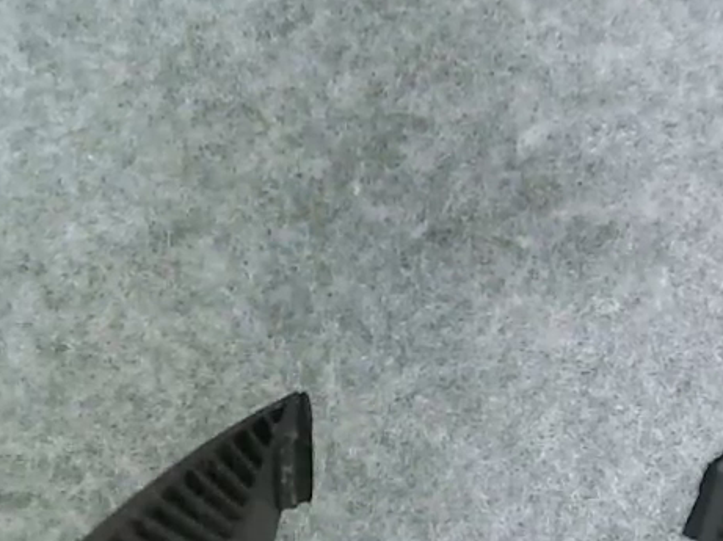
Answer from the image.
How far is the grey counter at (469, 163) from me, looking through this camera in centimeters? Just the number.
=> 17.4
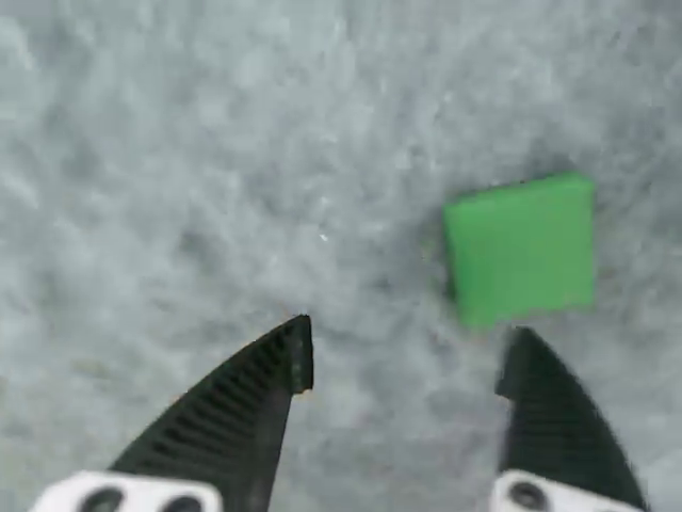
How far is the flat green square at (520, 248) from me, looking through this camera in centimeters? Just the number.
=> 13.0
